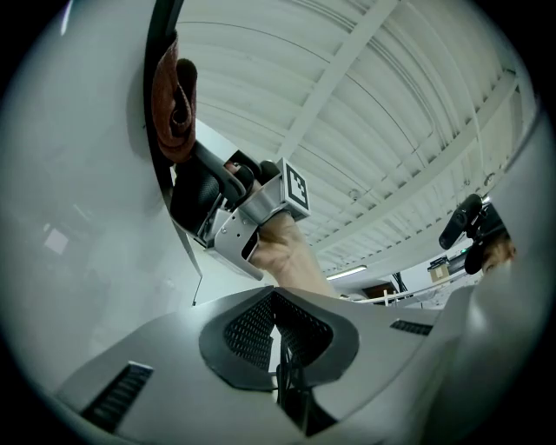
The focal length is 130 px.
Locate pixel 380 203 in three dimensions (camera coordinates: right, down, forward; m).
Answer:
(1.440, -0.211, 1.500)

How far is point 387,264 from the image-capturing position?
8.437 feet

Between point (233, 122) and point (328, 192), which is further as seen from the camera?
point (328, 192)

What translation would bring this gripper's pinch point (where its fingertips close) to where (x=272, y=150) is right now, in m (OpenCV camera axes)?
(-0.037, -0.738, 1.112)

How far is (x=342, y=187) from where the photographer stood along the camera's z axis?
1.436m

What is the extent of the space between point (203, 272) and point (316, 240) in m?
2.573

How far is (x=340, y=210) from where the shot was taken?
5.764ft

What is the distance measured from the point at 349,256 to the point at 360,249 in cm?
45.6

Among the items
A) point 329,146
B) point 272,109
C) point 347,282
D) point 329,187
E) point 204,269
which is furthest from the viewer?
point 347,282

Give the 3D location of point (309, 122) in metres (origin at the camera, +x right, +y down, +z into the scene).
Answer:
(0.274, -0.768, 0.890)

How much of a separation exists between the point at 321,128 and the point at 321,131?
0.104 feet

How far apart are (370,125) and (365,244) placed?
2.327 meters

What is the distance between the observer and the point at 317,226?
2142 mm

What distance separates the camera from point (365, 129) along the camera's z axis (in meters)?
0.890

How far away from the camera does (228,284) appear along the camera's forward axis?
9.020 ft

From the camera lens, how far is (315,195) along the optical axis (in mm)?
1609

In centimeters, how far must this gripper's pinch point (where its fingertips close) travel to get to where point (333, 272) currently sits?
435.0

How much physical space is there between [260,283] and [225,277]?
86.6 centimetres

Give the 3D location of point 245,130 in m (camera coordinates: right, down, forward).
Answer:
(-0.281, -0.834, 1.084)

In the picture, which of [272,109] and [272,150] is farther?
[272,150]

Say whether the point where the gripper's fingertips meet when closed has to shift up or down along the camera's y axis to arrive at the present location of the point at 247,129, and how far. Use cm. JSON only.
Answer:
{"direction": "up", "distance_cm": 89.1}

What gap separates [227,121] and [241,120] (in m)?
0.148

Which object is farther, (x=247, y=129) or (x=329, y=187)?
(x=329, y=187)

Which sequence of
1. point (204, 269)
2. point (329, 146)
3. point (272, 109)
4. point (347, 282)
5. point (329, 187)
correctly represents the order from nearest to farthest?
1. point (272, 109)
2. point (329, 146)
3. point (329, 187)
4. point (204, 269)
5. point (347, 282)

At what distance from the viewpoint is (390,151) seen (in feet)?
3.174

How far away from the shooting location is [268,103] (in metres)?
0.872

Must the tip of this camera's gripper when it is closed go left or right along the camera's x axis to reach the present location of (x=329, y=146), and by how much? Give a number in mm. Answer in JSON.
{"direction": "right", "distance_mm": 506}
